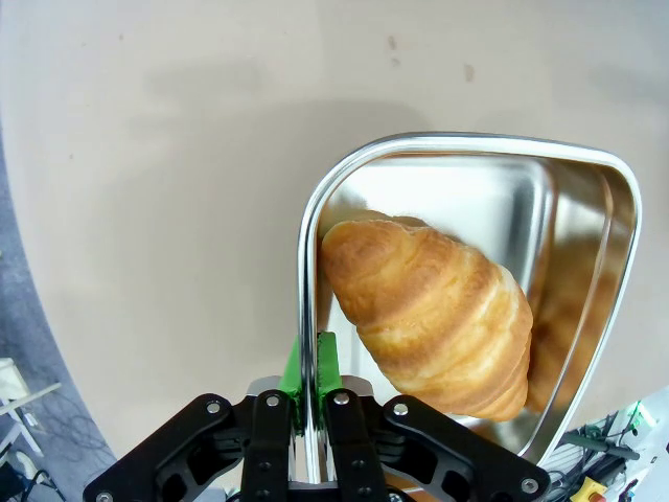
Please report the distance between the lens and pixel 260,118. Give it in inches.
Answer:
9.3 in.
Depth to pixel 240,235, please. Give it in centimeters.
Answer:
26.5 cm.
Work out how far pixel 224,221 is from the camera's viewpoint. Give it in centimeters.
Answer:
26.1 cm.
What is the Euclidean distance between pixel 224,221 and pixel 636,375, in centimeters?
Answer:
52.6 cm.
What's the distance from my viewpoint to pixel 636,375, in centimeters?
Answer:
36.5 cm.
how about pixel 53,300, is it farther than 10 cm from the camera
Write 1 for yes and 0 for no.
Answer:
1
